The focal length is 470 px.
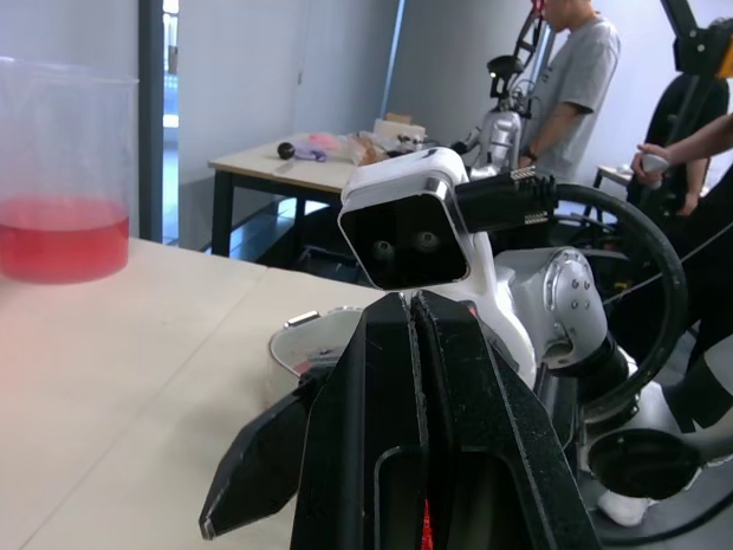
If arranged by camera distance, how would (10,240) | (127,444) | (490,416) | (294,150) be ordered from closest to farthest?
(490,416), (127,444), (10,240), (294,150)

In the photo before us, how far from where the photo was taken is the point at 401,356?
0.069m

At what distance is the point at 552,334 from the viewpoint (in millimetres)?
269

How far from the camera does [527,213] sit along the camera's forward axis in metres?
0.150

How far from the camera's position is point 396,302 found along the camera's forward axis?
88 millimetres

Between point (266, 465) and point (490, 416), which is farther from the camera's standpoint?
point (266, 465)

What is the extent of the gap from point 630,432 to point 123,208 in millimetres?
649

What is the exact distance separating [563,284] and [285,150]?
132.5cm

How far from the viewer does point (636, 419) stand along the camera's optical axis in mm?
300

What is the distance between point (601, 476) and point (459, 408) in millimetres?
312

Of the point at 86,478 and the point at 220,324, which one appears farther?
the point at 220,324

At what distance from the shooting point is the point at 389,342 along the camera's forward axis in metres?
0.072

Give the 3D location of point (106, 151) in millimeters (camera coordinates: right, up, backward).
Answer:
(-332, 157, -589)

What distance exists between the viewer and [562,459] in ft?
0.195

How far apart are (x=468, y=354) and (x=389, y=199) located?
3.75 inches

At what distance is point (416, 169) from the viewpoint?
16.1cm

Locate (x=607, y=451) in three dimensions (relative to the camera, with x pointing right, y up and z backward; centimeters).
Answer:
(15.8, -11.6, -30.4)

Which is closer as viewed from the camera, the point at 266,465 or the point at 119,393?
the point at 266,465

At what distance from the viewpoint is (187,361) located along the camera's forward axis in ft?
1.594

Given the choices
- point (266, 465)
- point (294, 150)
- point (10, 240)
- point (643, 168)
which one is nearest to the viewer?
point (266, 465)

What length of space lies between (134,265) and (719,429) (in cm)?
70.4

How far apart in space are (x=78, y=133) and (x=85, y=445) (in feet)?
1.234

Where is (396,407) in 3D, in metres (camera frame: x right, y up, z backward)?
(0.004, -0.017, -0.061)
